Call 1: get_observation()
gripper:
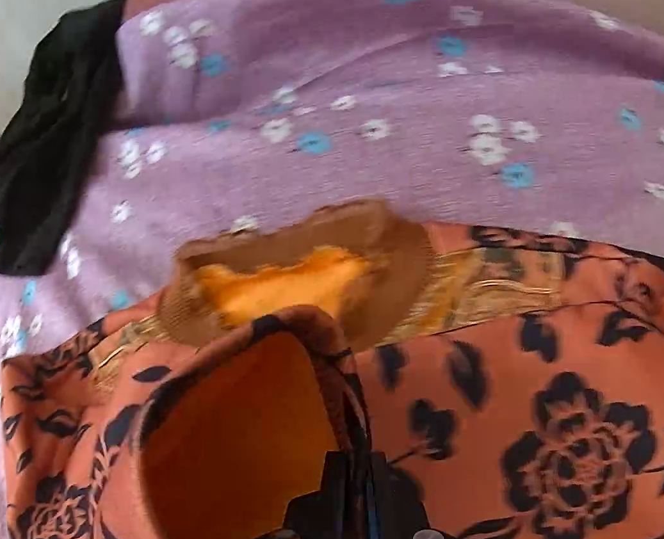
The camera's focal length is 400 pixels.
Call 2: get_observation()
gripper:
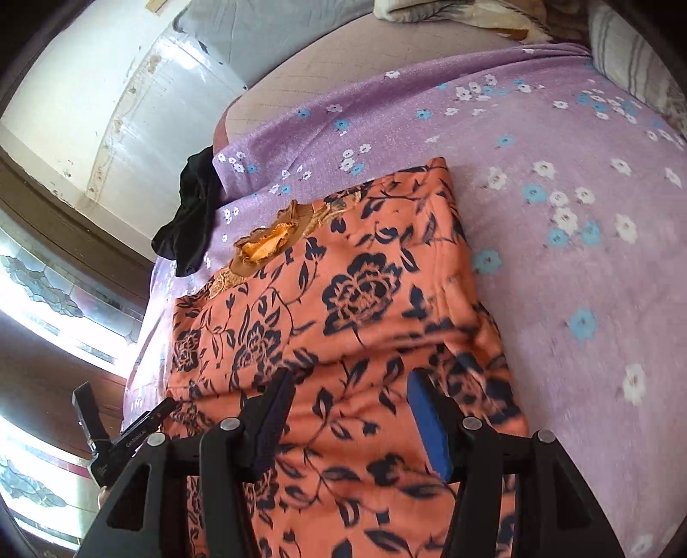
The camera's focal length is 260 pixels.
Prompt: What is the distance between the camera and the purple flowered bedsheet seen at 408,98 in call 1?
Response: The camera is 28.2 centimeters from the purple flowered bedsheet seen at 408,98 in call 1.

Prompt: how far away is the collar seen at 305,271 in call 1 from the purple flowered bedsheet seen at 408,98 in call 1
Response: Close to 16.6 centimeters.

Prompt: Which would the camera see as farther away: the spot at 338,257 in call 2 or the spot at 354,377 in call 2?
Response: The more distant is the spot at 338,257 in call 2.

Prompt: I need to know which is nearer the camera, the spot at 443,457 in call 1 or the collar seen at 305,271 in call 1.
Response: The spot at 443,457 in call 1 is closest.

